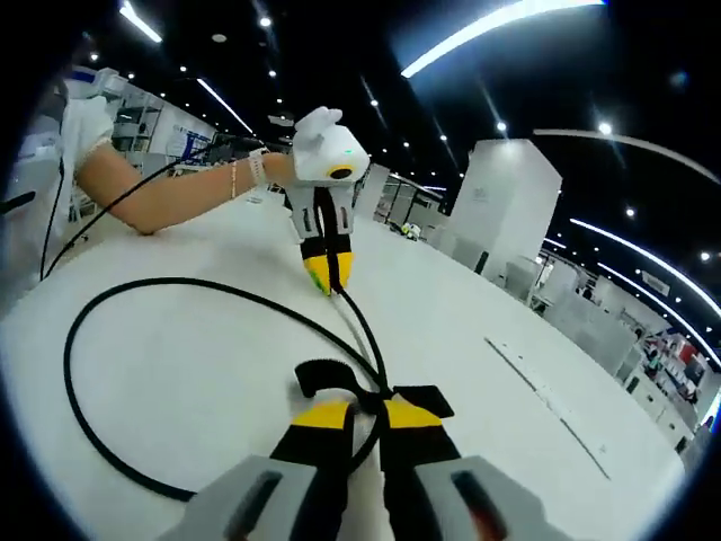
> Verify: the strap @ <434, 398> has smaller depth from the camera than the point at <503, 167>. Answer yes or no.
yes
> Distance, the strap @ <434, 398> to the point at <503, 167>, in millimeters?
3293
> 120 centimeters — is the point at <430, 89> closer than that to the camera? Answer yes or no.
no
